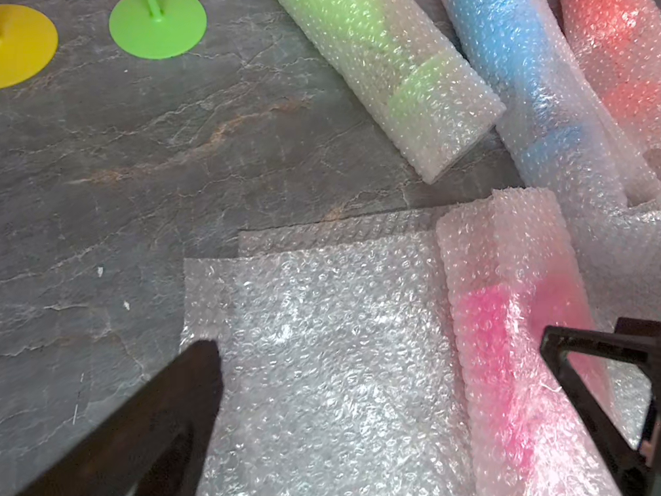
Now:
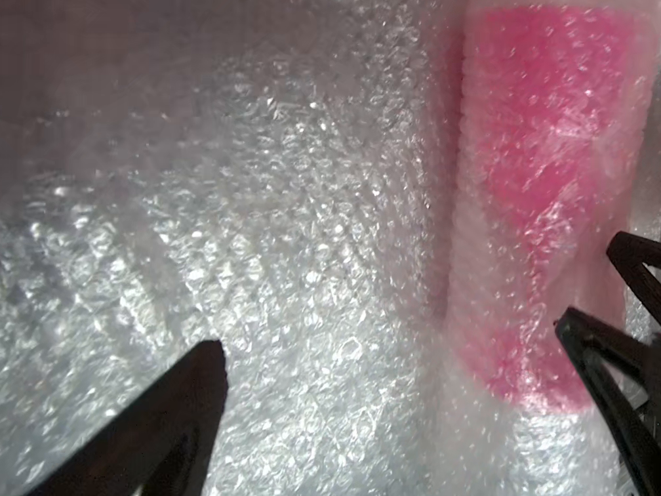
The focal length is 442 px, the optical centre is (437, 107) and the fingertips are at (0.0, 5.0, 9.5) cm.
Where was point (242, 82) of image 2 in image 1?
[332, 397]
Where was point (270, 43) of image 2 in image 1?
[345, 365]
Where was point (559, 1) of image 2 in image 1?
[495, 286]
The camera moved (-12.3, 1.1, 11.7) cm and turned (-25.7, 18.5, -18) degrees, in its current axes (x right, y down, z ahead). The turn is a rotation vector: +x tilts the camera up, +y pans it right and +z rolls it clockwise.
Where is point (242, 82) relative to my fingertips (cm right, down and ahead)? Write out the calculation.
Same point in image 1: (332, 397)
Lens distortion: small
With the camera's turn undone = (332, 397) rotated by (25.7, -18.5, 18) degrees = (136, 125)
Parallax in x = 136 - 242 = -106 px
Pixels from centre = 136 - 437 = -301 px
Depth = (focal length · move right - pixels from centre · move ahead) / parallax = (442 · (-12.3) - (-301) · 11.7) / (-106) = (-5436.6 - (-3521.7)) / (-106) = -1914.9 / (-106) = 18.1 cm
Right of the camera = (x - centre x) · depth / focal length = (242 - 437) · 18.1 / 442 = -8.0 cm
Down from the camera = (y - centre y) · depth / focal length = (82 - 107) · 18.1 / 442 = -1.0 cm
Offset = (right, down, depth) - fingertips = (-8.0, -1.0, 18.1) - (0.0, 5.0, 9.5) = (-8.0, -6.0, 8.6) cm
Would closing now pinch that exact spot? no
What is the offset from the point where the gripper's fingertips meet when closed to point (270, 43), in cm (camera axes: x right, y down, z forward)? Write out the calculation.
Same point in image 1: (345, 365)
Lens distortion: small
With the camera's turn undone = (345, 365) rotated by (25.7, -18.5, 18) degrees = (155, 100)
Parallax in x = 155 - 270 = -115 px
Pixels from centre = 155 - 437 = -282 px
Depth = (focal length · move right - pixels from centre · move ahead) / parallax = (442 · (-12.3) - (-282) · 11.7) / (-115) = (-5436.6 - (-3299.4)) / (-115) = -2137.2 / (-115) = 18.6 cm
Right of the camera ≈ -7.0 cm
Down from the camera ≈ -2.5 cm
Offset = (right, down, depth) - fingertips = (-7.0, -2.5, 18.6) - (0.0, 5.0, 9.5) = (-7.0, -7.5, 9.1) cm
Would closing now pinch that exact spot? no
